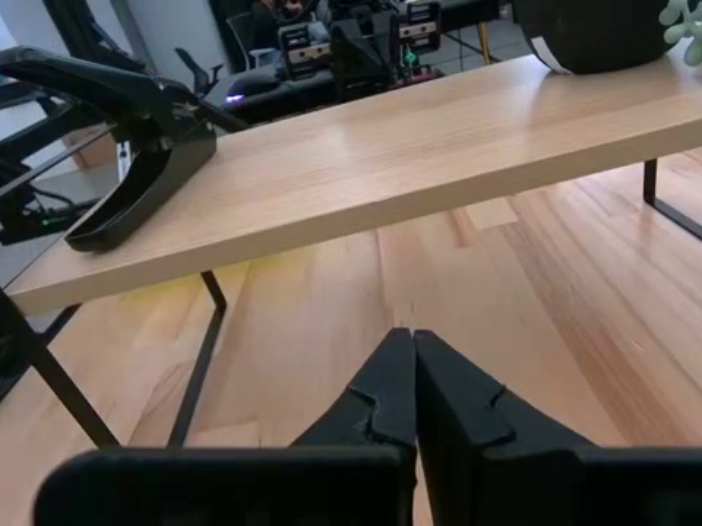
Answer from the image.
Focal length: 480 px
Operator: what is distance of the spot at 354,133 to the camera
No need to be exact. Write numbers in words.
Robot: Twenty-eight centimetres.
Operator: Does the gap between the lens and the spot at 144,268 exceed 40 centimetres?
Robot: No.
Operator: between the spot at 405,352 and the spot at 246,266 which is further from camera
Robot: The spot at 246,266.
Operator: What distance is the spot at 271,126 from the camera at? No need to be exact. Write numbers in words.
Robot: Thirty-five centimetres.
